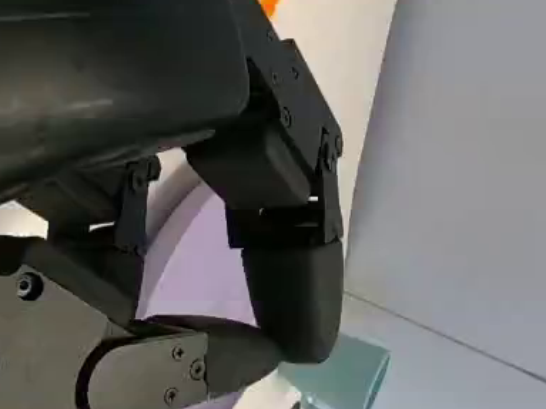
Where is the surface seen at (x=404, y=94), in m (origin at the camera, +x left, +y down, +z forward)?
(-0.131, -0.110, 0.581)

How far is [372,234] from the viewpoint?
648mm

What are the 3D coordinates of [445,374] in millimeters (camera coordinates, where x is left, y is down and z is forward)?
(-201, 198, 643)

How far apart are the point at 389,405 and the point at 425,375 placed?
75mm

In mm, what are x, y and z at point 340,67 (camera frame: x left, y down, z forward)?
(-52, -106, 451)

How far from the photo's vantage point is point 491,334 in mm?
598

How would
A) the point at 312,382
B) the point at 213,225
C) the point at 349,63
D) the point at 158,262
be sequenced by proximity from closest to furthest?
the point at 158,262, the point at 213,225, the point at 349,63, the point at 312,382

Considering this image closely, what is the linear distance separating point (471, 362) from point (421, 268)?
0.396 ft

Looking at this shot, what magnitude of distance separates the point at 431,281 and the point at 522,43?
257mm

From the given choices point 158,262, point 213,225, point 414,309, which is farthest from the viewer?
point 414,309

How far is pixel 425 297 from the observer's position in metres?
0.63

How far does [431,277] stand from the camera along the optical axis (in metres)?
0.62

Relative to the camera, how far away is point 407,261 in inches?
24.86

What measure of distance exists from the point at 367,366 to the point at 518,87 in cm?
29.2

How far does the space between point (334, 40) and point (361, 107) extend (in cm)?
12.6

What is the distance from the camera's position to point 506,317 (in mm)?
583

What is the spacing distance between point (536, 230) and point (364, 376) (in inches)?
8.57

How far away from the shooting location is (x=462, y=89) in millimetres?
546

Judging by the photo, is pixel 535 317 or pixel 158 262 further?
pixel 535 317

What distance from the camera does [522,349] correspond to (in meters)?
0.58

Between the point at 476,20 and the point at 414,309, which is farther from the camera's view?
the point at 414,309

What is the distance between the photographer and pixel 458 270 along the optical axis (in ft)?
1.97
